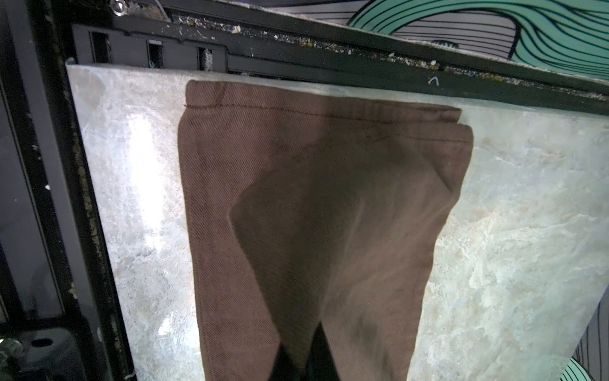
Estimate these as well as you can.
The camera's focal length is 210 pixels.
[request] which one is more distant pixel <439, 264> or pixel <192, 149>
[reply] Pixel <439, 264>
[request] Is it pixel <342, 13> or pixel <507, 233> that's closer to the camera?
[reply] Pixel <342, 13>
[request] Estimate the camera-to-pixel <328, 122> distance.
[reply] 0.16 metres
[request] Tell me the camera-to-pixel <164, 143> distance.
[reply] 0.14 metres
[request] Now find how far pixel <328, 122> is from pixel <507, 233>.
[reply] 0.27 metres
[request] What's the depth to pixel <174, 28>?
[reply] 0.16 metres
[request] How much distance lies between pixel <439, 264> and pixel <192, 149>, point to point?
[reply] 0.27 metres
